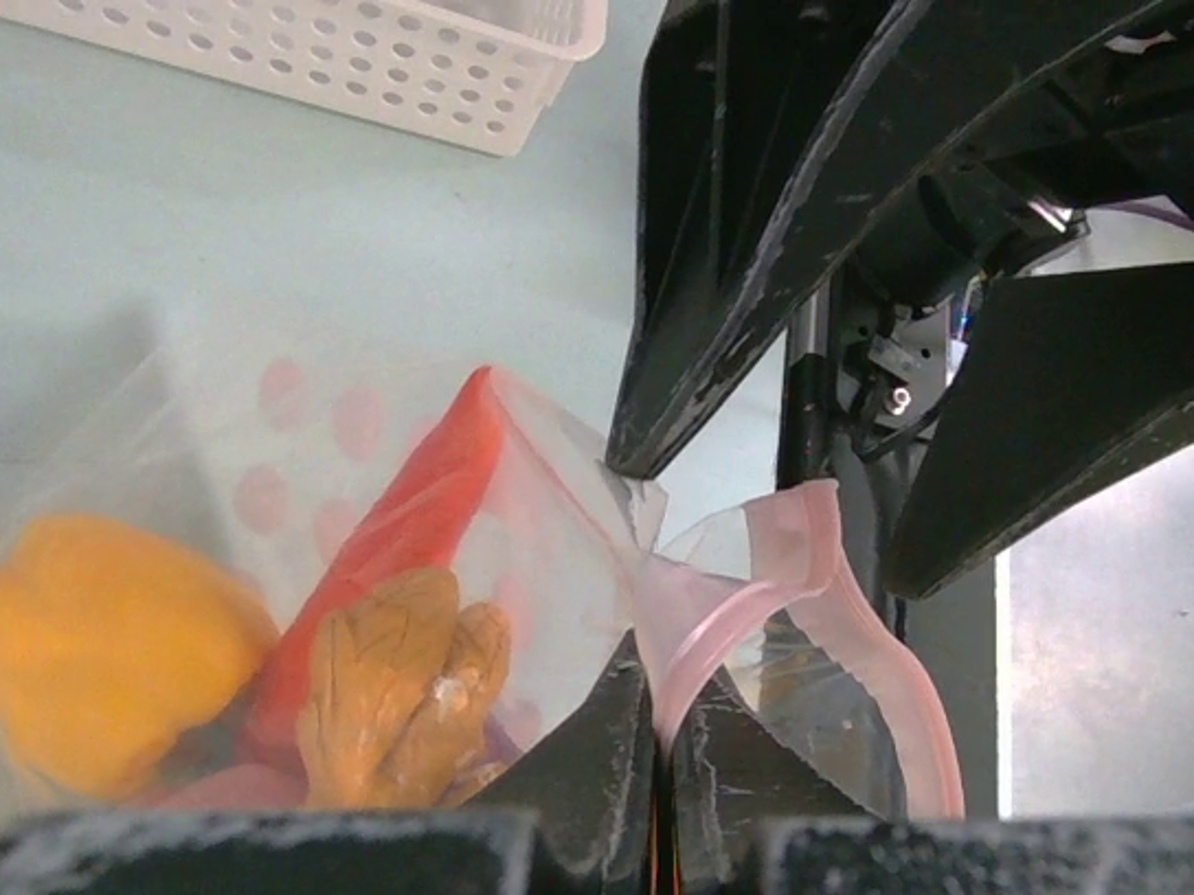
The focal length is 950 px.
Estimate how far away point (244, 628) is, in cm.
31.6
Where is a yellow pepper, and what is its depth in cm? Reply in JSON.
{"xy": [113, 635], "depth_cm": 29.9}
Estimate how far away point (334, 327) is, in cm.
38.7
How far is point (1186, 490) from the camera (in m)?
0.58
